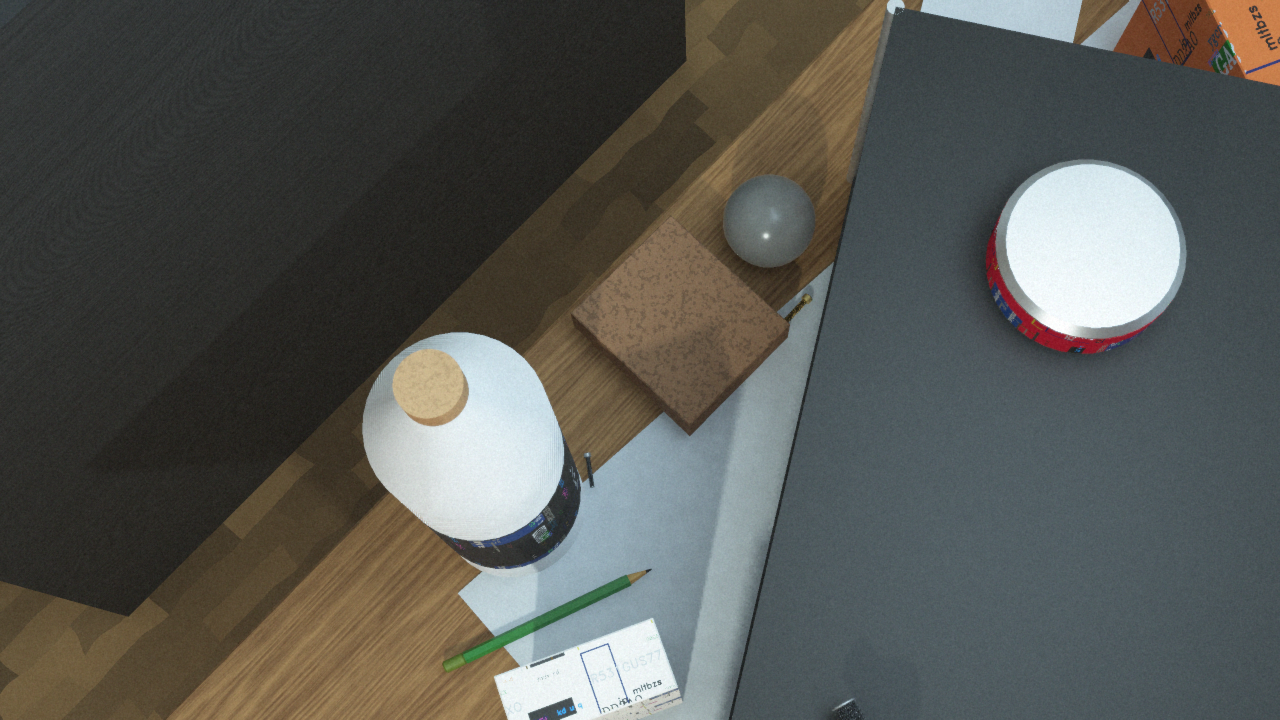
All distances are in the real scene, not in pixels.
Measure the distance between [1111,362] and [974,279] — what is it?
7.3 cm

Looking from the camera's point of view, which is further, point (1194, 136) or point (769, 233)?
point (769, 233)

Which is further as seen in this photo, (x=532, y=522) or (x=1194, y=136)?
(x=532, y=522)

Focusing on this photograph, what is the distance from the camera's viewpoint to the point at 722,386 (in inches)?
37.82

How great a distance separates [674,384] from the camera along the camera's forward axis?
37.88 inches

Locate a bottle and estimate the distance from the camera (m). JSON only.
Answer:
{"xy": [476, 452], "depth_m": 0.716}

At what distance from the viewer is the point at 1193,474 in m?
0.733

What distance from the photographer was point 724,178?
1.029 m

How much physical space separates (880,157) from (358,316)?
0.907 meters

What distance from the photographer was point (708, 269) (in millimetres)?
979

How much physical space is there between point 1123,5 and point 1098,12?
17 mm

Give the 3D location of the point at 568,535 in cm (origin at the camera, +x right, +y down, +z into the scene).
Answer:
(-4.1, 10.2, 93.9)

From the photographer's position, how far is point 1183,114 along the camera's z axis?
77.6 cm

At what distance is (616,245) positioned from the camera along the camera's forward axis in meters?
1.768

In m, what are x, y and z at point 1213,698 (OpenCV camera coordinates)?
(0.251, 0.148, 0.708)

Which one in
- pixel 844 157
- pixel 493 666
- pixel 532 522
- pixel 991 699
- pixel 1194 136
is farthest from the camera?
pixel 844 157

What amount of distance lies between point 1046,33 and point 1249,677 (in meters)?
0.481

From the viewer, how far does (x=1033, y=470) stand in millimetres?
736
